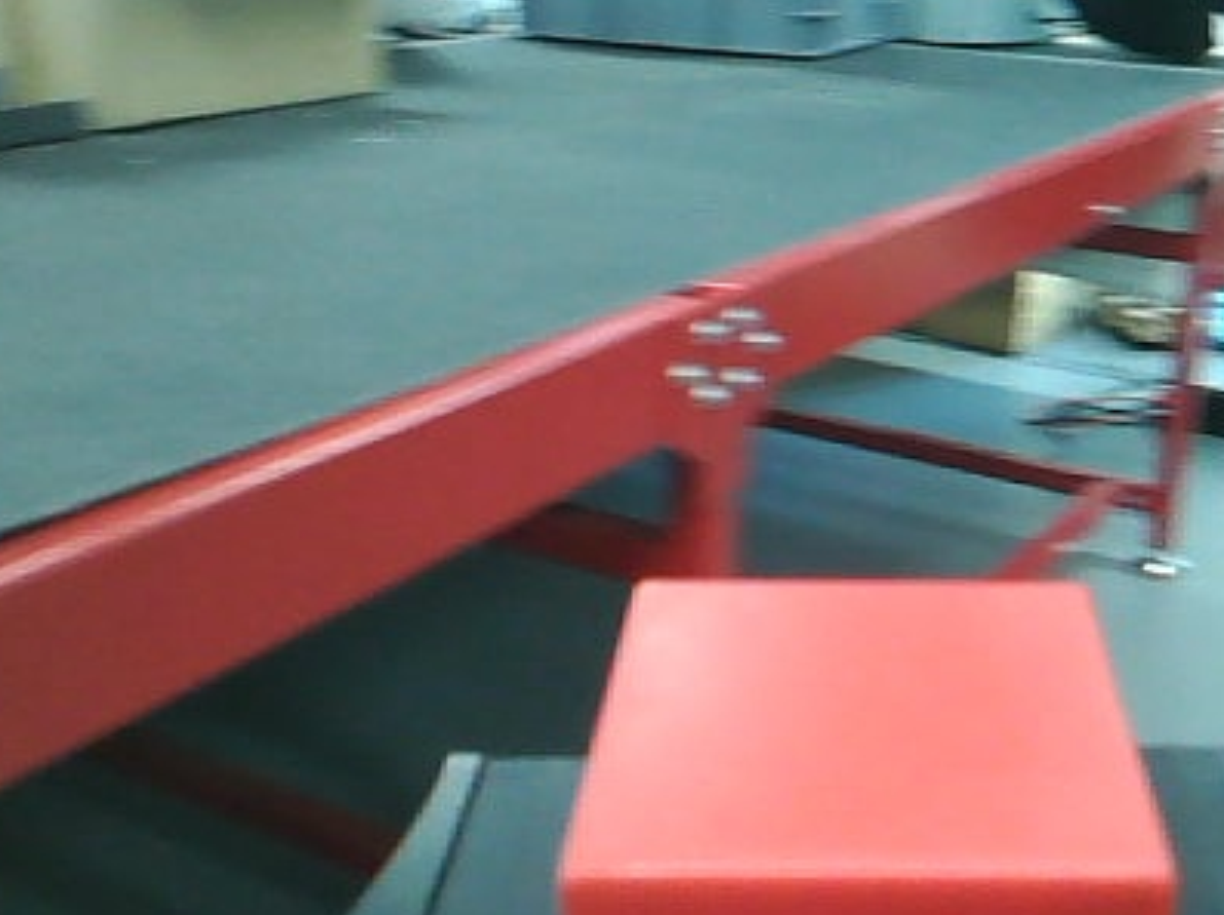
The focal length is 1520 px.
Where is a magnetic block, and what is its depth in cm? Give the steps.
Position in the image: (874, 882)
Endpoints: (565, 905), (1173, 905)
Size in the image = 1173 - 565 = 608 px
Actual size ~ 3.3 cm
Distance from the camera = focal length * actual size / size in the image = 1520 * 3.3 / 608 = 8.2 cm
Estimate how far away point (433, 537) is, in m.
0.923
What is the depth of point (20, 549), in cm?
69.1
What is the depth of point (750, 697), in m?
0.099
